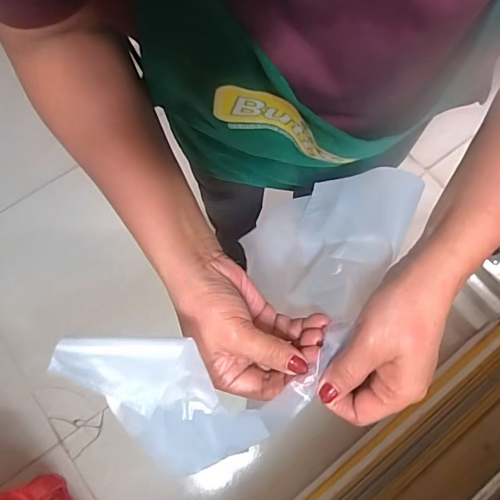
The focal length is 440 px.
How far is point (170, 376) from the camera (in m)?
0.273
